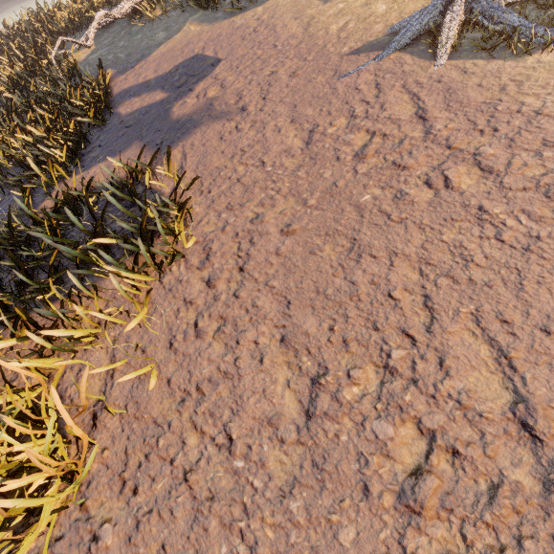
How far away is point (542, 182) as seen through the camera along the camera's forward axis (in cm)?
426

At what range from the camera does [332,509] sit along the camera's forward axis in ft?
9.67

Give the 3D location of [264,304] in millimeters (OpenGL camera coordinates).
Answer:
(-185, -404, -4409)

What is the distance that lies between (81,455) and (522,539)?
4592 mm

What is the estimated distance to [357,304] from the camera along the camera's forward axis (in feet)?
13.2

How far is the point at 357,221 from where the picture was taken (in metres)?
4.78

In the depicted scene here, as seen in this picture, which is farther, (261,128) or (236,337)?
(261,128)

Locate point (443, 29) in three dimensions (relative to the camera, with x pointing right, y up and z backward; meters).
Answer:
(3.31, 4.94, -6.28)

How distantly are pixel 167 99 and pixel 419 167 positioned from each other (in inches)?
307

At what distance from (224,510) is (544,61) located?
27.2ft

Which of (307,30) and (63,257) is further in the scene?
(307,30)

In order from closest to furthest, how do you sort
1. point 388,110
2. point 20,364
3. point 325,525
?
point 325,525, point 20,364, point 388,110

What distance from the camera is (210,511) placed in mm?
3176

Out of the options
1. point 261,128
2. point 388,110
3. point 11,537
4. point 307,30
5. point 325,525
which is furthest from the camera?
point 307,30

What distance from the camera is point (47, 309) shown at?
16.7ft

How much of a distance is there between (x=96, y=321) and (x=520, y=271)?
6.16m

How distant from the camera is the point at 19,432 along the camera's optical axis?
160 inches

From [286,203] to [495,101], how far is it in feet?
12.7

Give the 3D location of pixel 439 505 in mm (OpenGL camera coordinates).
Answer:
(1466, -2068, -2777)

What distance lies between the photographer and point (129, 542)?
3208 millimetres

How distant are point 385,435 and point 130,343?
3.74 metres

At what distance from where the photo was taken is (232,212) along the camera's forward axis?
569 cm
